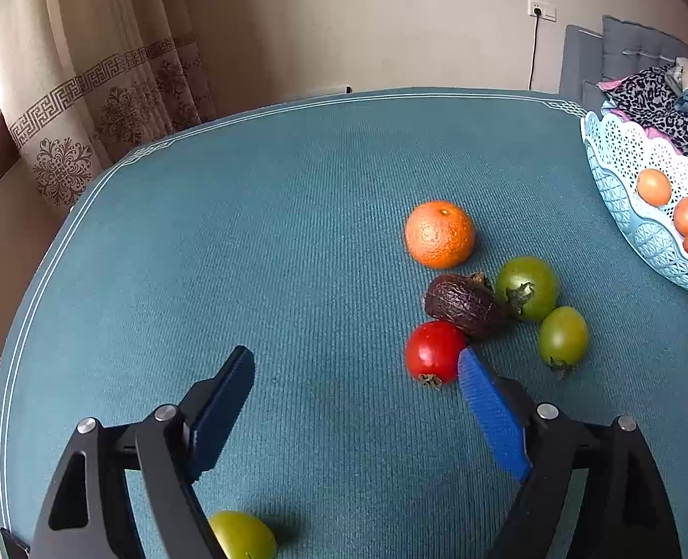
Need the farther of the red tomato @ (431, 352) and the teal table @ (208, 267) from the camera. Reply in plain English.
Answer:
The teal table, it's more distant.
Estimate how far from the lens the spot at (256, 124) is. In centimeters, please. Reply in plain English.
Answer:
Its depth is about 34.2 centimeters.
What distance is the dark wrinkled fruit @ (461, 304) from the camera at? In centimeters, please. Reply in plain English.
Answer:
Roughly 11.9 centimeters.
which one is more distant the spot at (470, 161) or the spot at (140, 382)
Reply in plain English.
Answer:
Farther: the spot at (470, 161)
